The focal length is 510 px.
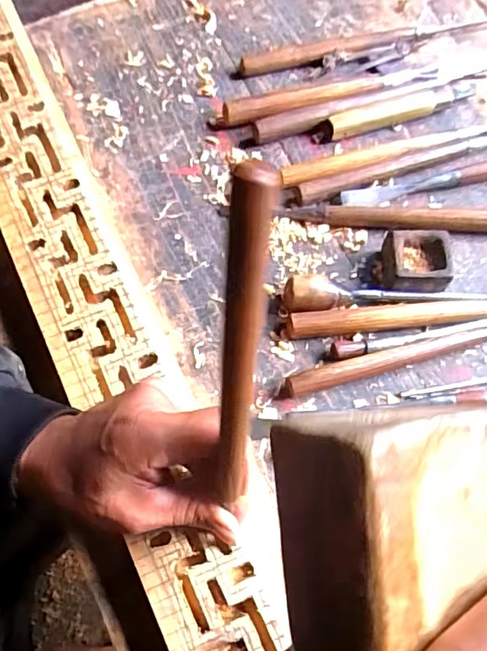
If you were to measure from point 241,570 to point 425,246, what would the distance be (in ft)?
0.96

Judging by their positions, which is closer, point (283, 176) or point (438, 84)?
point (283, 176)

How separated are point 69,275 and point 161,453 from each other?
206 mm

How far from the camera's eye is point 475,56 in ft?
1.87

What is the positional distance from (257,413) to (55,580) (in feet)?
1.85

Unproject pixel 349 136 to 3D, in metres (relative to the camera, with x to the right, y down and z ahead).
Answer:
(0.091, -0.151, 0.514)

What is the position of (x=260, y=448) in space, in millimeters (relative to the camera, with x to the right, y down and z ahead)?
(12, 98, 373)

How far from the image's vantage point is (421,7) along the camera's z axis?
0.59m

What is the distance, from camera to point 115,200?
0.47 meters

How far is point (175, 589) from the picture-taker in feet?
0.97

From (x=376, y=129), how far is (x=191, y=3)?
226 millimetres

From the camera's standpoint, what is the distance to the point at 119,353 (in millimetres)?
372

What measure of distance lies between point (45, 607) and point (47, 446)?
1.937ft

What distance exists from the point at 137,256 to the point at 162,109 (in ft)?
0.51

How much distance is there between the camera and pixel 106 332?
0.38 metres

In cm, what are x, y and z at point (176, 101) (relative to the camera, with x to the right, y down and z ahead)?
(-6.4, -18.7, 53.1)

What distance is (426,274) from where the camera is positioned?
443mm

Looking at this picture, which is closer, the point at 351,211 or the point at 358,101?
the point at 351,211

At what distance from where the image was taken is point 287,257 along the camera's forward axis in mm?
457

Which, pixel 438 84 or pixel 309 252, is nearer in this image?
pixel 309 252

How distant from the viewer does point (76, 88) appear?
1.731 ft
